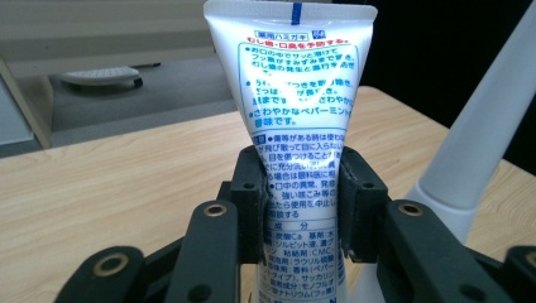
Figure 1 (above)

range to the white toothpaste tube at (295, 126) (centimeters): 8
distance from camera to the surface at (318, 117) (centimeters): 8
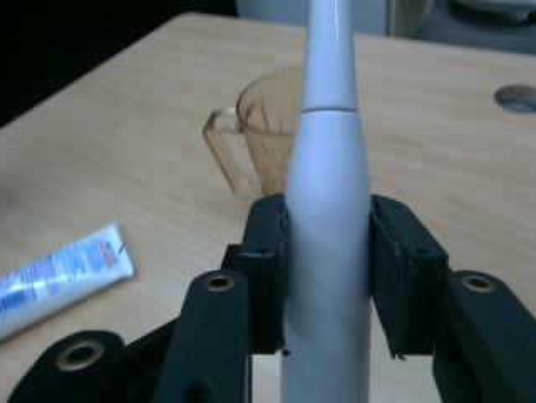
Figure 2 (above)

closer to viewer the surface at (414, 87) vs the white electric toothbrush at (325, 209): white electric toothbrush at (325, 209)
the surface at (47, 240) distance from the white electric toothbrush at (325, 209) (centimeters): 33
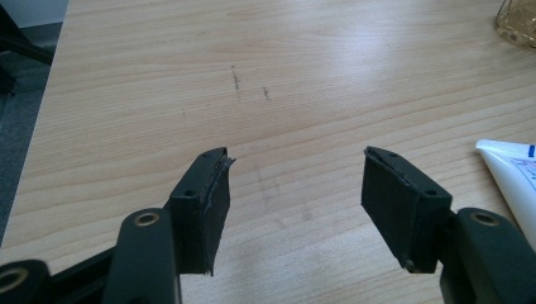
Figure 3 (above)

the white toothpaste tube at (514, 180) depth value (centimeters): 15
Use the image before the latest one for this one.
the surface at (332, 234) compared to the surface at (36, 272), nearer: surface at (332, 234)
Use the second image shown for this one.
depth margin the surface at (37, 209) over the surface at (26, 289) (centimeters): 10
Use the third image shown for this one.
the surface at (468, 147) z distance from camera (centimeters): 18
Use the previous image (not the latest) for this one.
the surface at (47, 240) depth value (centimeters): 34
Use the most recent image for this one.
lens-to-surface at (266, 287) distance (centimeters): 14
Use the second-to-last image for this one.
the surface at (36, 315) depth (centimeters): 27
